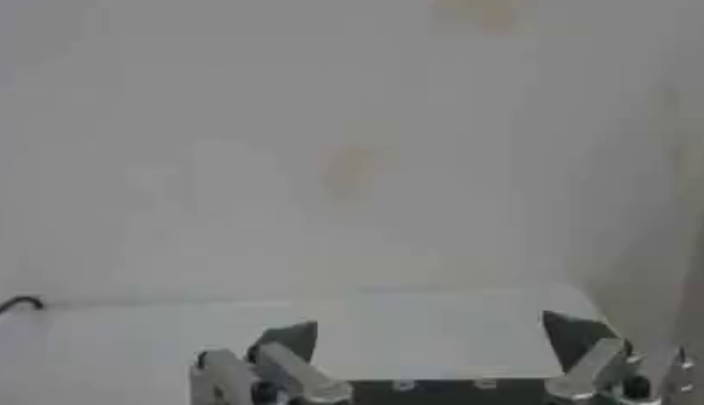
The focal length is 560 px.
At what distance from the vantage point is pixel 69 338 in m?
0.605

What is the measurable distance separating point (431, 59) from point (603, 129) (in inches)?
8.18

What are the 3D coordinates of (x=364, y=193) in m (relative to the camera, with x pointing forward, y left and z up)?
(0.625, -0.016, 0.011)

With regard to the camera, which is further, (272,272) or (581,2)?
(272,272)

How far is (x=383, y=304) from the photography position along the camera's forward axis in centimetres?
62.6

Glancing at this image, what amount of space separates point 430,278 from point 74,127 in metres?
0.419

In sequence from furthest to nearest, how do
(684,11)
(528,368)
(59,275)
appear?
(59,275)
(684,11)
(528,368)

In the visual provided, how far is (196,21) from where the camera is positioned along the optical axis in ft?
1.896

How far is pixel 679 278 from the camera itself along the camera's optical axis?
2.113ft

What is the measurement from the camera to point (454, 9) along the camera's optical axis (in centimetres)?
56.6

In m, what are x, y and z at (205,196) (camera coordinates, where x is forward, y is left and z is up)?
(0.632, 0.159, 0.007)

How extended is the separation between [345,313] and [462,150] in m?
0.219

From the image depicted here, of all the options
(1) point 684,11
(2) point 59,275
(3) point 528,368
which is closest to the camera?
(3) point 528,368

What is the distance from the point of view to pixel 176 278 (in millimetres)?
660

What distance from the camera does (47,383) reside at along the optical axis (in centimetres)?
53.1

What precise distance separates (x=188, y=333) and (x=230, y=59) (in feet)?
0.939

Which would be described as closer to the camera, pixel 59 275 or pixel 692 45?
pixel 692 45

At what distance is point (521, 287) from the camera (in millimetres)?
644

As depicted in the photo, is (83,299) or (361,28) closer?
(361,28)

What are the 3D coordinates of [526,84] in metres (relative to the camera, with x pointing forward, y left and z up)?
(0.586, -0.188, 0.126)

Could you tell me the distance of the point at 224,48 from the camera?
58.5 centimetres

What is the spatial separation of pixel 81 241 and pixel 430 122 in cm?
40.8

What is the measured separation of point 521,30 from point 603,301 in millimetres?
337
